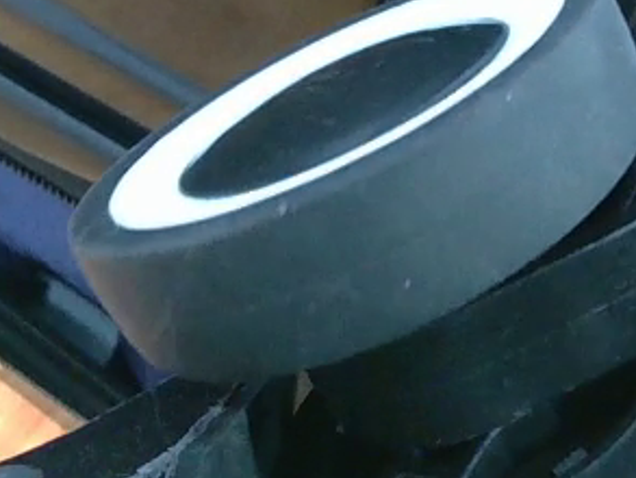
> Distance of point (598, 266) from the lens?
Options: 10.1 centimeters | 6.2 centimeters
10.1 centimeters
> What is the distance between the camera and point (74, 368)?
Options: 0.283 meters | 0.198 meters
0.283 meters
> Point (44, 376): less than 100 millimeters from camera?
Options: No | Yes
No
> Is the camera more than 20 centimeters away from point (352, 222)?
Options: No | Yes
No
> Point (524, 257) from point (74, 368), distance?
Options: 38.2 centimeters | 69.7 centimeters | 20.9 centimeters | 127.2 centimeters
20.9 centimeters
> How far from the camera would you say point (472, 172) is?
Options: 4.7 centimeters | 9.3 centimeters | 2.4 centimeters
9.3 centimeters
